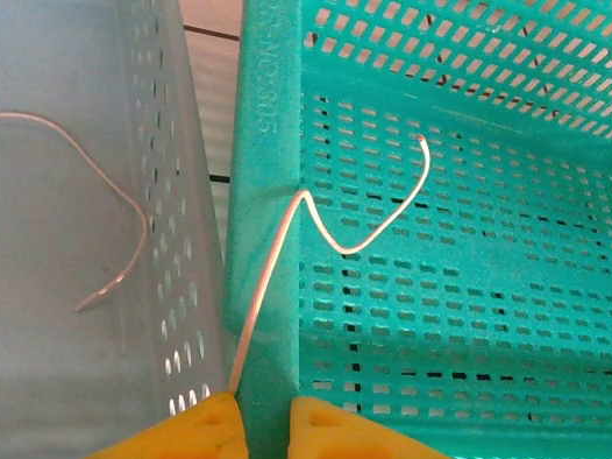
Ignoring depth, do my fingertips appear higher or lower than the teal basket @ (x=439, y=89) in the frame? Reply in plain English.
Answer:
The fingertips are lower in the frame.
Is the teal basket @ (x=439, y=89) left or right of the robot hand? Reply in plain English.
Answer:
Relative to the gripper, the teal basket @ (x=439, y=89) is on the right.
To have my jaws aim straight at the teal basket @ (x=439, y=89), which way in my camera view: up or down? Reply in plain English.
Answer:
From the wrist cam's viewpoint, getting the tool on the teal basket @ (x=439, y=89) means going up.
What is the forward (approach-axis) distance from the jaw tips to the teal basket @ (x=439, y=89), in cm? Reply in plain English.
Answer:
Moving straight along its axis, the tool tip reaches the level of the teal basket @ (x=439, y=89) after 22.9 cm.
